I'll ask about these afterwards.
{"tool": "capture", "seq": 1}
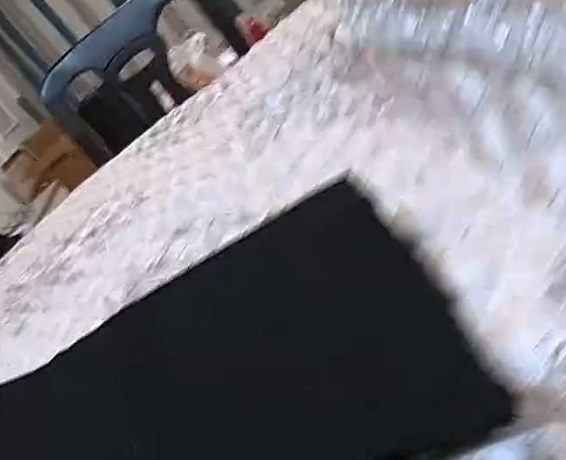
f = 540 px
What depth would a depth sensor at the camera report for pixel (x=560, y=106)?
The z-distance from the camera to pixel (x=560, y=106) is 0.165 m.
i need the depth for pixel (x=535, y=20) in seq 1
In camera coordinates, pixel (x=535, y=20) in seq 1 has a depth of 0.163 m.
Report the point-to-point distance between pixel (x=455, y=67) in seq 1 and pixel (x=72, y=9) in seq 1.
In the real scene, pixel (x=455, y=67) in seq 1 and pixel (x=72, y=9) in seq 1 are separated by 4.281 m, point to point.
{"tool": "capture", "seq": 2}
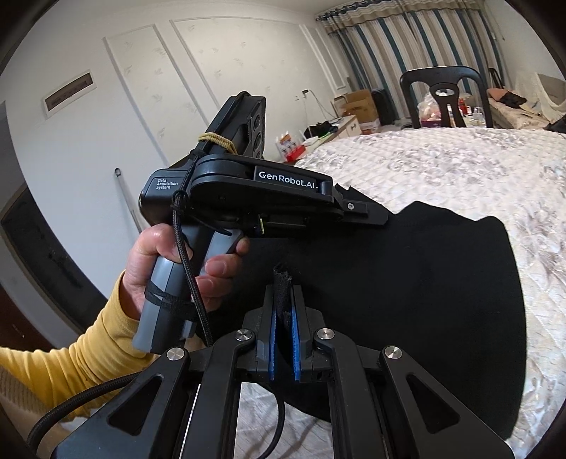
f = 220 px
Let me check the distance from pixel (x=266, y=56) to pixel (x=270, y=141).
From pixel (x=266, y=56) to pixel (x=270, y=141) it is 1.111 m.
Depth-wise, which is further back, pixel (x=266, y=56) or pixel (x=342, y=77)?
Of pixel (x=266, y=56) and pixel (x=342, y=77), the one sitting further away is pixel (x=342, y=77).
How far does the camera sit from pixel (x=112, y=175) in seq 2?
The camera depth at pixel (x=112, y=175) in seq 2 is 1.017 m.
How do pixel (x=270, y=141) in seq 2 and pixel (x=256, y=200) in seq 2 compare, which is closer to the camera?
Checking pixel (x=270, y=141) in seq 2 against pixel (x=256, y=200) in seq 2, the one with less depth is pixel (x=256, y=200) in seq 2.
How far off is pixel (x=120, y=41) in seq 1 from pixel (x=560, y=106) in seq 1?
The distance of pixel (x=560, y=106) in seq 1 from pixel (x=120, y=41) in seq 1 is about 0.986 m.
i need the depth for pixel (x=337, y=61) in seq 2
Measured from the camera, pixel (x=337, y=61) in seq 2 is 2.788 m away.
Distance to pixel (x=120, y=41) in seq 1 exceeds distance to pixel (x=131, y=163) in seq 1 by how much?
The extra depth of pixel (x=120, y=41) in seq 1 over pixel (x=131, y=163) in seq 1 is 0.377 m.
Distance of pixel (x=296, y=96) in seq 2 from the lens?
From the lens, pixel (x=296, y=96) in seq 2 is about 2.135 m away.
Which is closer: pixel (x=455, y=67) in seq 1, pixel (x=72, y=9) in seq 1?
Comparing pixel (x=455, y=67) in seq 1 and pixel (x=72, y=9) in seq 1, the smaller distance from the camera belongs to pixel (x=455, y=67) in seq 1.
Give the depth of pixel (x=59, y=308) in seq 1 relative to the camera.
In camera coordinates, pixel (x=59, y=308) in seq 1 has a depth of 0.415 m.
